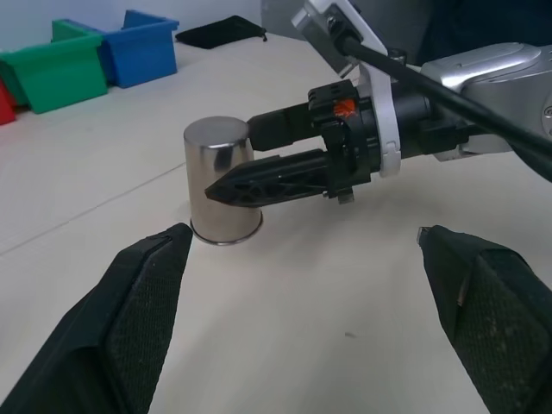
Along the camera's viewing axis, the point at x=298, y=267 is 10 inches out.
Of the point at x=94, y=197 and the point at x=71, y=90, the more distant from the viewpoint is the point at x=71, y=90.
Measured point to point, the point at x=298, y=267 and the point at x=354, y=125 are 4 inches apart.
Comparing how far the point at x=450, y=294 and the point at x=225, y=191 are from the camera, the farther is the point at x=225, y=191.
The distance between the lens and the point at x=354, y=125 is 7 inches.
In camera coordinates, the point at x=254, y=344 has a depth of 8 inches.
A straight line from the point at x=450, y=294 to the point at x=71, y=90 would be 22 inches long.
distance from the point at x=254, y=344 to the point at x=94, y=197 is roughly 9 inches
